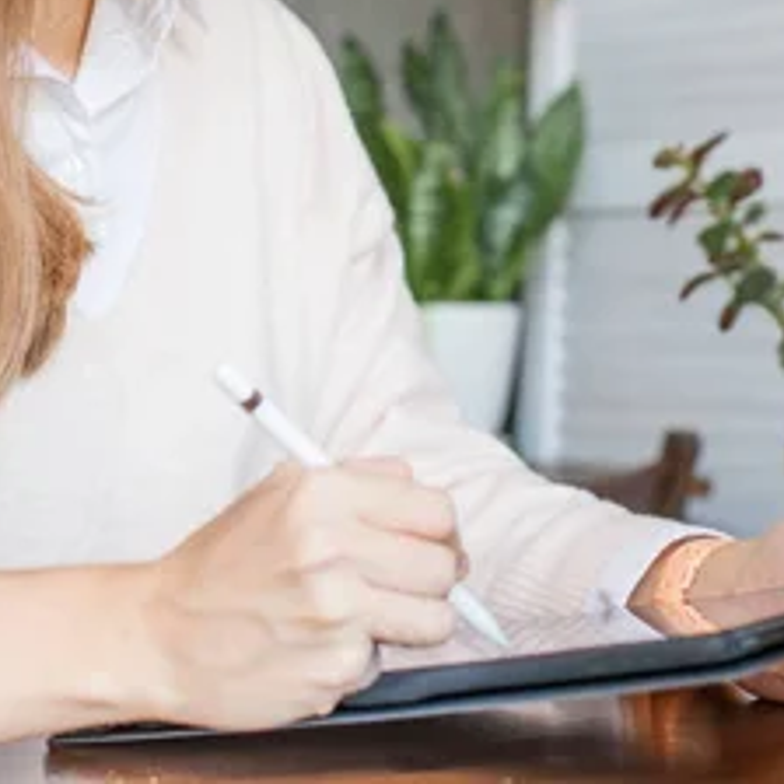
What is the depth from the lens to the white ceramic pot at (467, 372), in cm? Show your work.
Edge pixels: (484, 301), (485, 432)
Physical span across the view: about 15.8 cm
Span in the image = sqrt((485 - 484)^2 + (432 - 301)^2) = 131 px
Focal length: about 2590 px
Distance = focal length * physical span / span in the image = 2590 * 15.8 / 131 = 312.4 cm
